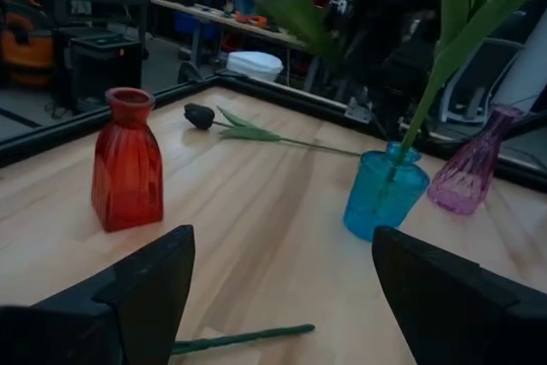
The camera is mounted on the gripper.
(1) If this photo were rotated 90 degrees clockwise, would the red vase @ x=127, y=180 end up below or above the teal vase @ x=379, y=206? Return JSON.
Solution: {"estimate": "above"}
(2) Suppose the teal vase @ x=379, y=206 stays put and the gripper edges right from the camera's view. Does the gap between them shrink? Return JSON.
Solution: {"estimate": "yes"}
